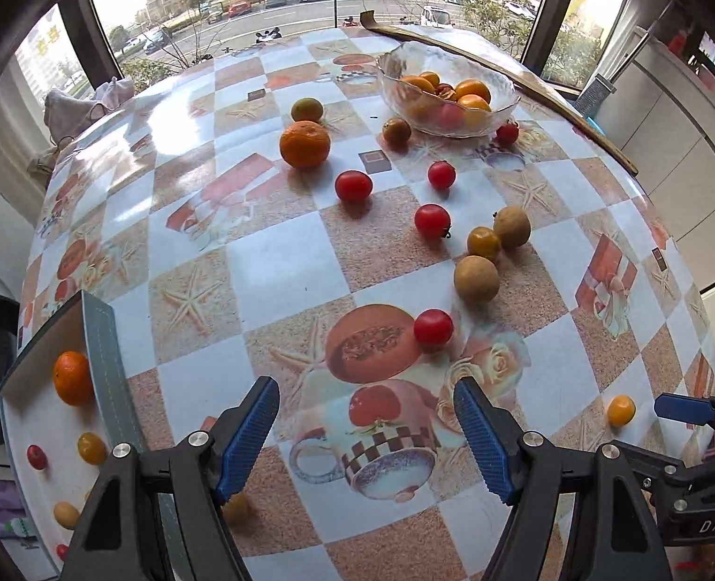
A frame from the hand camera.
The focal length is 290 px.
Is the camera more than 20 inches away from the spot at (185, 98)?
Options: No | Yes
No
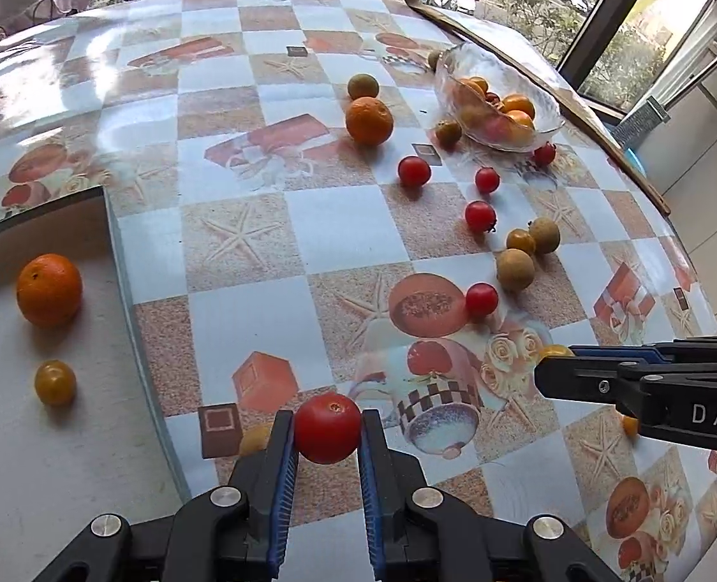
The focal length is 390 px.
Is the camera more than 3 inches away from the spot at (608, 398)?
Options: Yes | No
Yes
